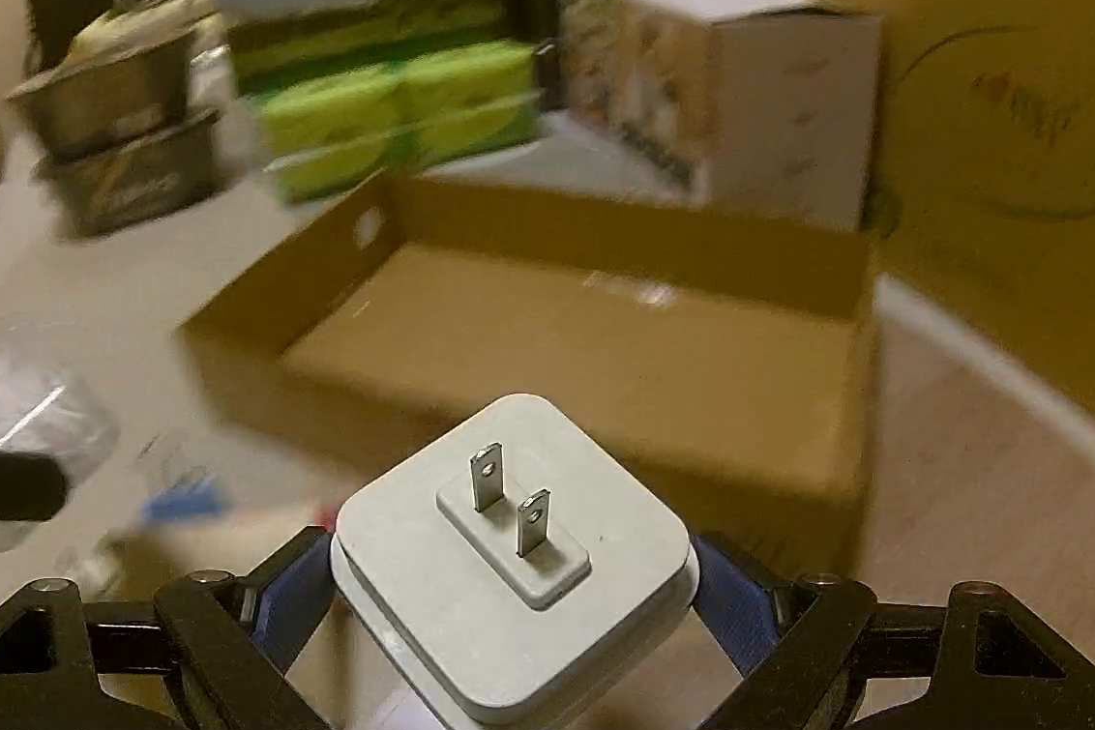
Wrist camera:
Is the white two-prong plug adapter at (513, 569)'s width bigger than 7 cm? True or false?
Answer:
False
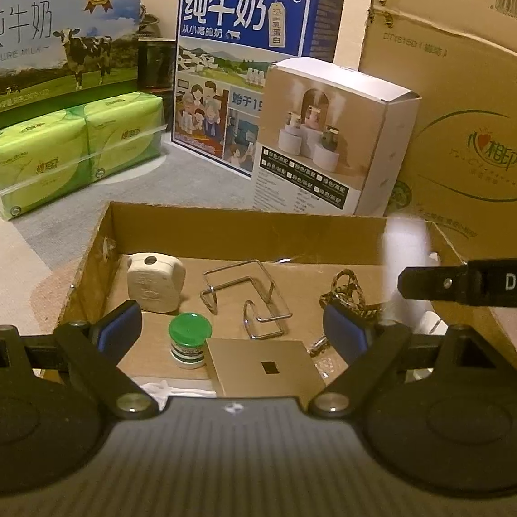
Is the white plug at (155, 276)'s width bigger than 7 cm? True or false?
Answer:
False
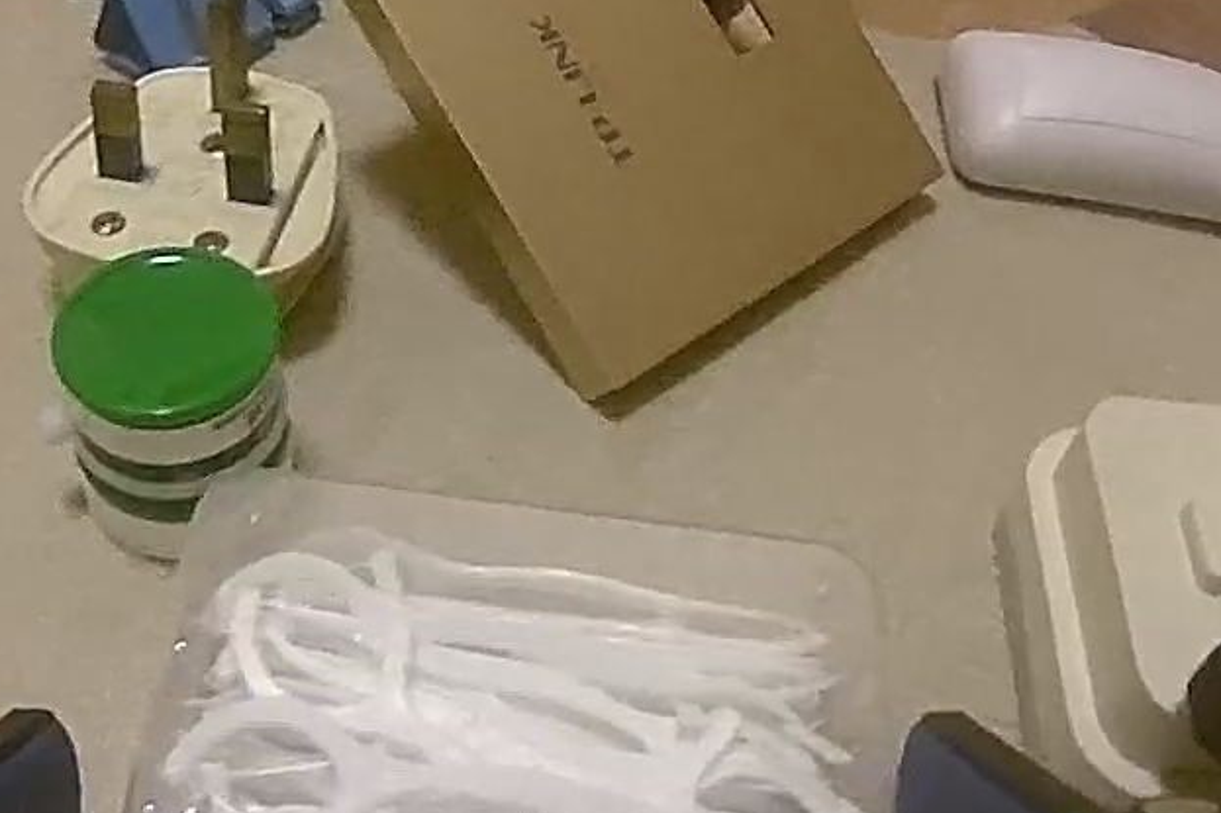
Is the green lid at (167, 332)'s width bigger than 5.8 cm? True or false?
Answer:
False
